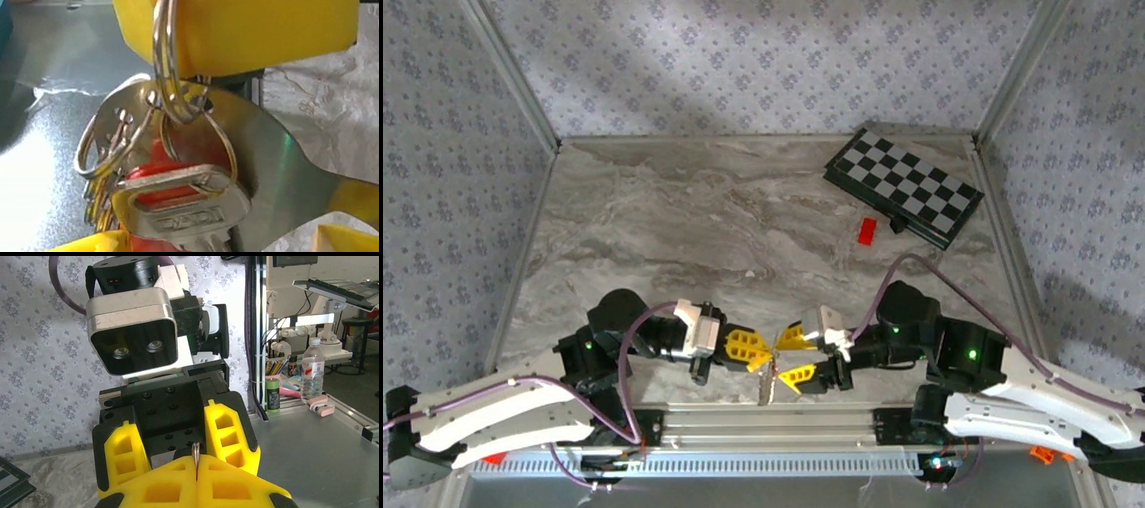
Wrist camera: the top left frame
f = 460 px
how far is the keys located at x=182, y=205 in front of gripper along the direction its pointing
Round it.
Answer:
Around 2cm forward.
